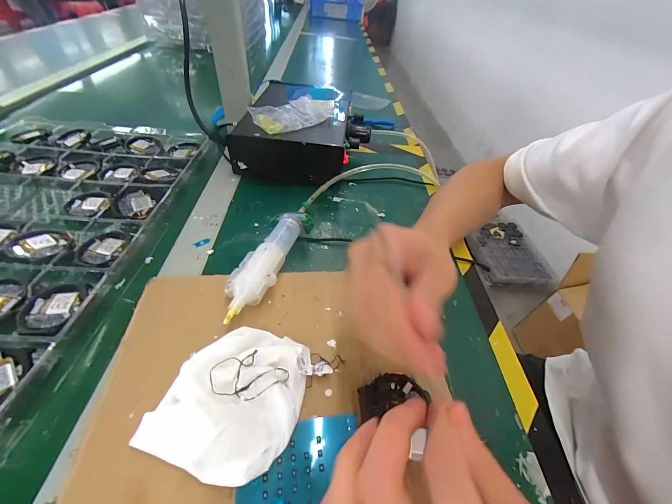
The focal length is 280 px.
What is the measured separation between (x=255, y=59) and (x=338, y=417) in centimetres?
121.3

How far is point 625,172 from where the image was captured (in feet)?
0.864

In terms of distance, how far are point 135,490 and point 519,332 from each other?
1.241m

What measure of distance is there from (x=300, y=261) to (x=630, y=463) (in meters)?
0.362

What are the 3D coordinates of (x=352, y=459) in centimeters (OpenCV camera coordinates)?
(0.7, 9.5, 12.9)

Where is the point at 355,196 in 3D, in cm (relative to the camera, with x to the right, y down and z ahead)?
(2.8, -7.9, 40.3)

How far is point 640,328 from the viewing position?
0.844ft

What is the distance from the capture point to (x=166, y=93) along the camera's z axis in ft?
3.479

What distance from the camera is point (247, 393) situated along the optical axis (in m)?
0.193

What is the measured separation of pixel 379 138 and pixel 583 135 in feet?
0.953

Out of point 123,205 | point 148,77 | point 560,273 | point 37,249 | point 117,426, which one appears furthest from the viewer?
point 560,273

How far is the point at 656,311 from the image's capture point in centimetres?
25.0

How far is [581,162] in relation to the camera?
0.969 feet

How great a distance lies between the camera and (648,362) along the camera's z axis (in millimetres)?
252

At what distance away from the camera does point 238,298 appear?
0.231m

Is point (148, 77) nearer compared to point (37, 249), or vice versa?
point (37, 249)

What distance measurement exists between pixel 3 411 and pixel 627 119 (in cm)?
55.9

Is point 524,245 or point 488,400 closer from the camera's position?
point 488,400

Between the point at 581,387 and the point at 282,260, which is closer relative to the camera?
the point at 282,260

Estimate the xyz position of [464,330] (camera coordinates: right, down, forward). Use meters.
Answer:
(0.123, 0.075, 0.270)

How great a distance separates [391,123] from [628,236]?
43.1cm

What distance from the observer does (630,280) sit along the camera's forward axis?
26.3 centimetres

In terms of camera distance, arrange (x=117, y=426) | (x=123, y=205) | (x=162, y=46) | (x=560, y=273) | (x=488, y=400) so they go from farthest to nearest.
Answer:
(x=560, y=273) → (x=162, y=46) → (x=123, y=205) → (x=488, y=400) → (x=117, y=426)
